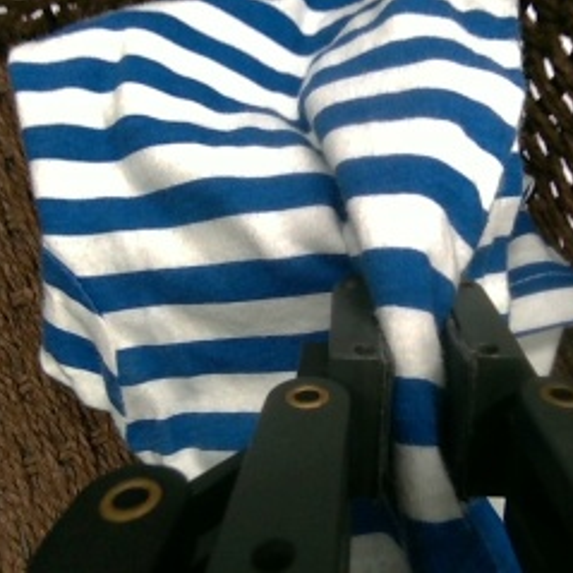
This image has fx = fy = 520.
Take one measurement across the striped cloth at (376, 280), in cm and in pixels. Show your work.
True size ~ 14.6 cm
Opposite edges: (44, 317), (561, 261)
Size in pixels = sqrt((561 - 44)**2 + (317 - 261)**2) = 520 px
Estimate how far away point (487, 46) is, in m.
0.110
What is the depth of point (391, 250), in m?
0.088
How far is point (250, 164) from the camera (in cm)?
11.2
